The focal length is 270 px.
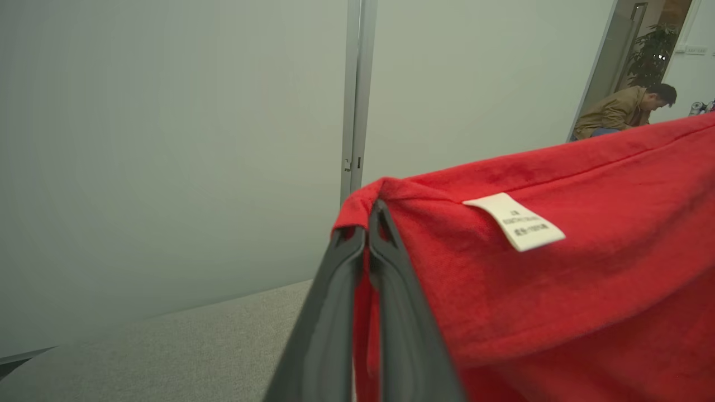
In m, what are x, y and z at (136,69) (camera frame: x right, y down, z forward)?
(-0.298, -0.165, 0.352)

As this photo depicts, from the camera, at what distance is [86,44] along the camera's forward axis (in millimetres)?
320

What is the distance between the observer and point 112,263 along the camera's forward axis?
1.423 feet

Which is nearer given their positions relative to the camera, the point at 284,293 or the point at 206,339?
the point at 206,339

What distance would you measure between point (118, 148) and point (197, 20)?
21.5cm

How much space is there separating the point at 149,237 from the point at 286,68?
1.188 ft

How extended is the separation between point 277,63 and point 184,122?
170 mm

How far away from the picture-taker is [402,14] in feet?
1.635

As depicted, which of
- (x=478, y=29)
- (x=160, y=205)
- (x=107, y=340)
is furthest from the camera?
(x=478, y=29)

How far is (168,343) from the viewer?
1.116 feet

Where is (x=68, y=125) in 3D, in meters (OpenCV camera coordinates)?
(-0.388, -0.089, 0.342)

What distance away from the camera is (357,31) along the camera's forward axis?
469 mm

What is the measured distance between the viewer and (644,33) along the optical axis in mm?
2061

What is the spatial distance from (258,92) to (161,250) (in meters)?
0.321

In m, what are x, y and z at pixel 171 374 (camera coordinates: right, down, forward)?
(-0.217, 0.216, 0.305)

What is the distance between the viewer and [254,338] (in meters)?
0.354

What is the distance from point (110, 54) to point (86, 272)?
0.346 meters

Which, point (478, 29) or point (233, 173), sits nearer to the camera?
point (233, 173)

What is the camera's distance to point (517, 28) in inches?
24.65

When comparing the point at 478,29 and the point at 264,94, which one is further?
the point at 478,29

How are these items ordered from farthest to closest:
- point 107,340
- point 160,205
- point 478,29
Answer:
point 478,29, point 160,205, point 107,340

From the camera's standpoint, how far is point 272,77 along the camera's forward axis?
1.426ft

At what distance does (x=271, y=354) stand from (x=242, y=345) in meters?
0.041
